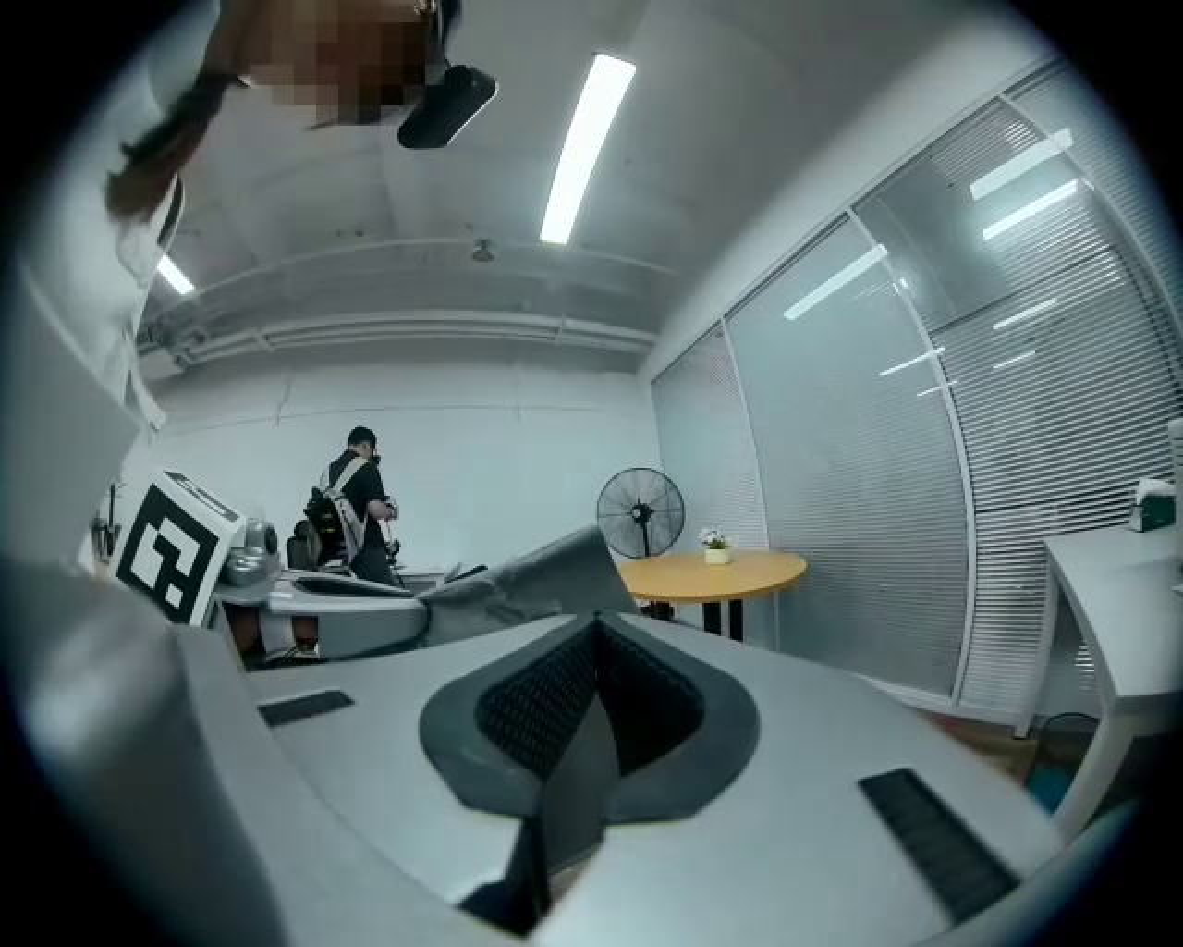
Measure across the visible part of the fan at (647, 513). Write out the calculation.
Real size ≈ 75.2 cm
Opposite edges: (597, 513), (682, 513)
Size in pixels = 682 - 597 = 85 px
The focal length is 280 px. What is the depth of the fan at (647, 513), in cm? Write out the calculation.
Depth = focal length × real size / size in pixels = 280 × 75.2 / 85 = 247.7 cm
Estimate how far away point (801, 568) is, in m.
0.98
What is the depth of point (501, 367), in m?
2.68
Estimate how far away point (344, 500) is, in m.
1.19
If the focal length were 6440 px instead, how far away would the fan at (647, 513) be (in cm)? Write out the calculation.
Depth = focal length × real size / size in pixels = 6440 × 75.2 / 85 = 5697.5 cm
